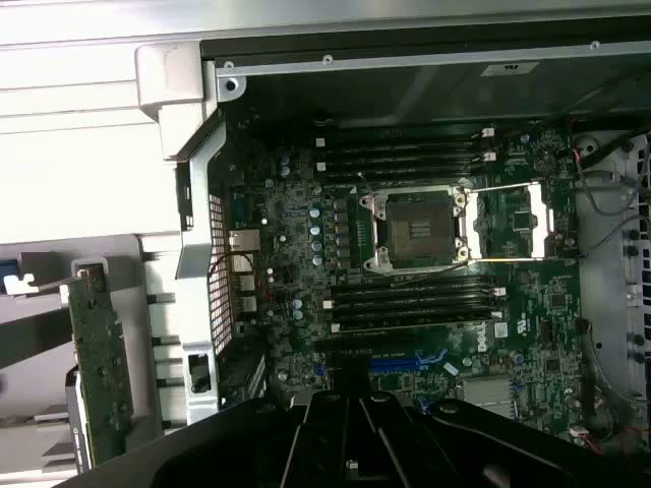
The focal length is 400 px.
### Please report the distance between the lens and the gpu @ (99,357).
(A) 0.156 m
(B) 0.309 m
B

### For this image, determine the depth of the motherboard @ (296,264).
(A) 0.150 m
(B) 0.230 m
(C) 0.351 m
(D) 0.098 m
C

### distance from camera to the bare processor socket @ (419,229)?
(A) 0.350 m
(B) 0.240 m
A

